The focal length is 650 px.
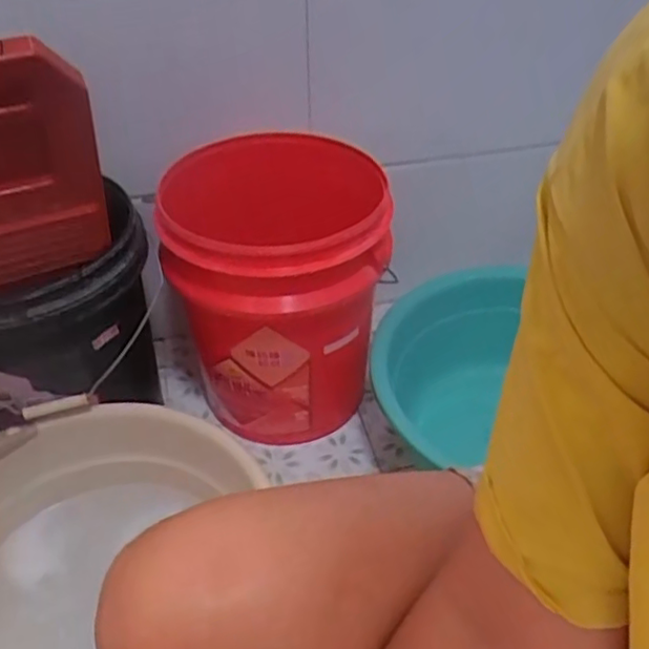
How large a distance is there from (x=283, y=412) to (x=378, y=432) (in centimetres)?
17.4

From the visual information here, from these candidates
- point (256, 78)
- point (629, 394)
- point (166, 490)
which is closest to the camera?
point (629, 394)

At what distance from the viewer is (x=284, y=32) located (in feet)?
2.64

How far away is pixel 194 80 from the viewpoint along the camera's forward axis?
0.70m

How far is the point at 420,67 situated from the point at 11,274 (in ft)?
2.45

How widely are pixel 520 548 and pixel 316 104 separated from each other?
810 millimetres

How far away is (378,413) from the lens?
1068 millimetres

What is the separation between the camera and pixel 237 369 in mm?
907

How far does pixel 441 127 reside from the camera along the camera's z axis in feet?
3.97

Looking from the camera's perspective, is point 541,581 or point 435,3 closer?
point 541,581

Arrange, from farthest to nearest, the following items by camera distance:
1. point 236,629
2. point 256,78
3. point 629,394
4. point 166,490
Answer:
point 166,490, point 256,78, point 236,629, point 629,394

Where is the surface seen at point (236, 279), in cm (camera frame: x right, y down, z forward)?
(-10.5, -5.3, 78.4)

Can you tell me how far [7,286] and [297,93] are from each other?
45.4 centimetres

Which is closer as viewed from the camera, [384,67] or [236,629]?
[236,629]

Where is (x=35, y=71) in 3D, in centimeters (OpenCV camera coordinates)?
(-24.8, -21.6, 56.1)

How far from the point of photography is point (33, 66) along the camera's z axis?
55.4cm

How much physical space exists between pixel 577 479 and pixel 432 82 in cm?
101.9

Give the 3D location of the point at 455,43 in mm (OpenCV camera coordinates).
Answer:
(230, -494, 1150)

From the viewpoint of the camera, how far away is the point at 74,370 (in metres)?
0.83

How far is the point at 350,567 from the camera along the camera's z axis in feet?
1.14

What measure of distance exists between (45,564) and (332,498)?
0.57 m

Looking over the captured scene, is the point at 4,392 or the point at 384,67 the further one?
the point at 384,67

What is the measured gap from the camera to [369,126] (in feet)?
3.57
